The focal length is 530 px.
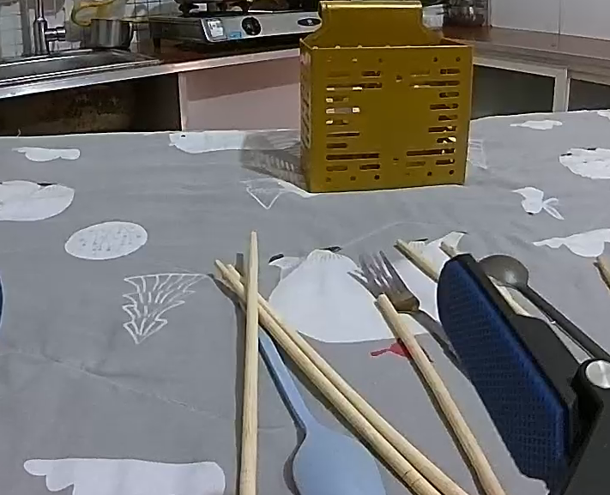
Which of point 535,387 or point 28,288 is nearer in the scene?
point 535,387

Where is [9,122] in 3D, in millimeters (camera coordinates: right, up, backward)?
(-663, 259, -1036)

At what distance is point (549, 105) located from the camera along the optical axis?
1.427 metres

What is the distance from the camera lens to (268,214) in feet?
1.403

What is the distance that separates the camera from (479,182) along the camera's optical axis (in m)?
0.491

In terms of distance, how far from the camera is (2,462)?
0.188 metres

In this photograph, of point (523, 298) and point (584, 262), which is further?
point (584, 262)

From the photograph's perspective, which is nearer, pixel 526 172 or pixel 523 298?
pixel 523 298

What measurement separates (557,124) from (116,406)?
24.97 inches

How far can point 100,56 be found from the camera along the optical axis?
129.1cm

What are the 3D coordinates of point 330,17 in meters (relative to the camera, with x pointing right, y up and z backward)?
(0.029, 0.218, -0.477)

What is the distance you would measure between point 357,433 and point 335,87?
0.305m

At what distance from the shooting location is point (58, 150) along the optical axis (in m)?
0.542

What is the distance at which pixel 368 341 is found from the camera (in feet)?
0.941

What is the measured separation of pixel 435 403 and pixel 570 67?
139.5cm

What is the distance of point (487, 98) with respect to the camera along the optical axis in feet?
5.242

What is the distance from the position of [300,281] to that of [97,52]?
131.7 cm
